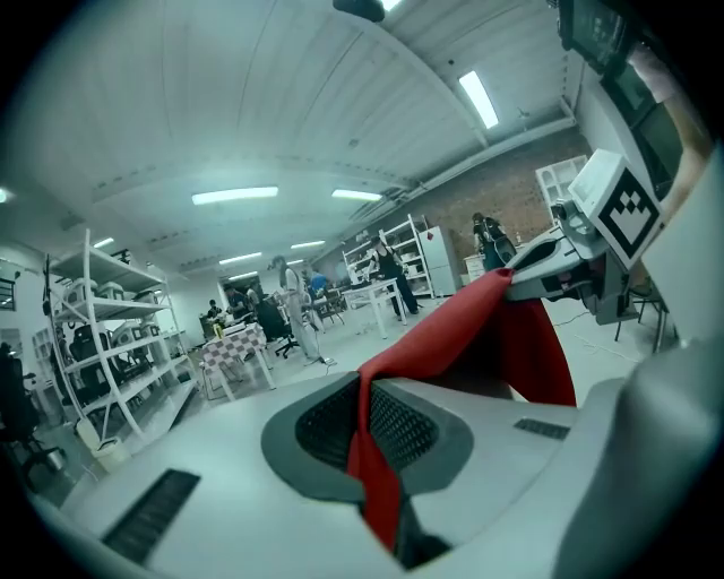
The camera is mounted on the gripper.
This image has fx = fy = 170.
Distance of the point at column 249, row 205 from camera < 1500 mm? No
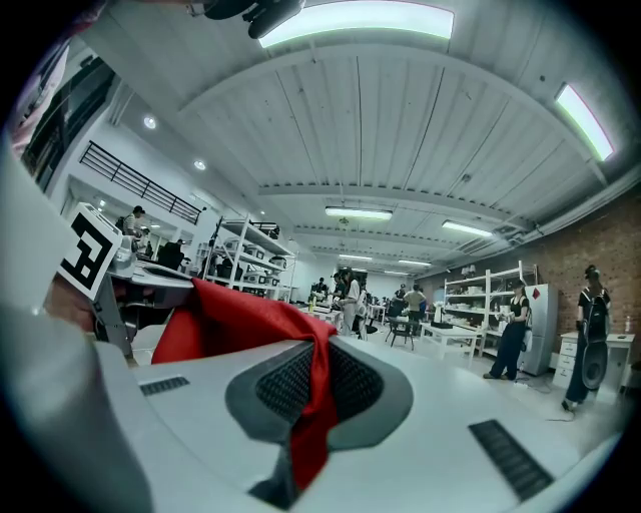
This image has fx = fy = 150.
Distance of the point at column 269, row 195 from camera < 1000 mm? No
